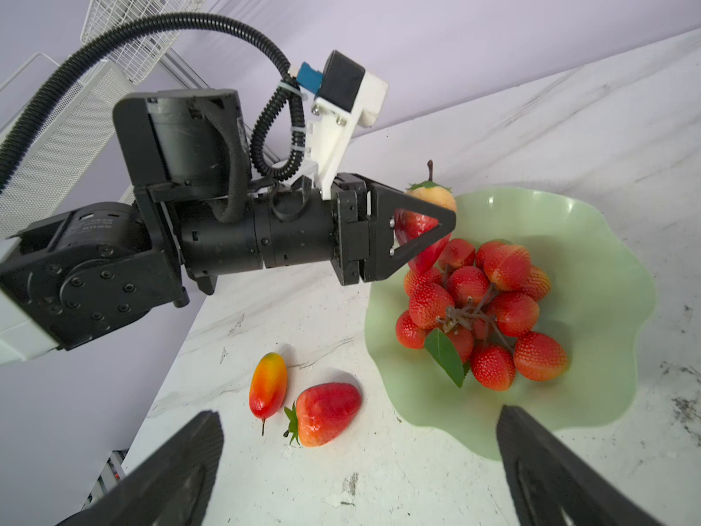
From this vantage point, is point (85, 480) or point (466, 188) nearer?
point (466, 188)

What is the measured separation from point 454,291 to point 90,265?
0.256 m

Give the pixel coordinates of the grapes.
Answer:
[478,310]

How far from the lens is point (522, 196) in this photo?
10.80 inches

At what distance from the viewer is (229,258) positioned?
0.681 feet

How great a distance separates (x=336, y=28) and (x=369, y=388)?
0.519 metres

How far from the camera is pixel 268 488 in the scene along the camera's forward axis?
1.211ft

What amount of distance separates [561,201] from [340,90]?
0.209 m

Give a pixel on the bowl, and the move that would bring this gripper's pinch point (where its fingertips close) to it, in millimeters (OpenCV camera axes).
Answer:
(601, 255), offset (190, -53, 125)

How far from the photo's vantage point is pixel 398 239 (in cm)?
25.8

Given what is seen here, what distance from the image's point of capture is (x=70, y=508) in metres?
0.589

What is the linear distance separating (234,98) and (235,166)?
0.036 m

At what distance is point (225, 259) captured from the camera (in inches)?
8.18

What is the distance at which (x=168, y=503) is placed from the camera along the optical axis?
0.243 feet

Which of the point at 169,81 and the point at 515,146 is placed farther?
the point at 169,81

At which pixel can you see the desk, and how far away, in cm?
(395,492), 28.4 cm

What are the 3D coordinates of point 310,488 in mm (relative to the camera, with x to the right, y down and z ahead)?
(-44, 235, 337)

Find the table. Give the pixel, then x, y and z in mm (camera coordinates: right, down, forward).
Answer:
(414, 474), at (61, 185, 281)

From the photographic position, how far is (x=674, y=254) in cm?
23.8

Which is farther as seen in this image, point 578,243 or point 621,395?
point 578,243

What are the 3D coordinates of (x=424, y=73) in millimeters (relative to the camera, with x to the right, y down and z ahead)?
(126, -301, 489)
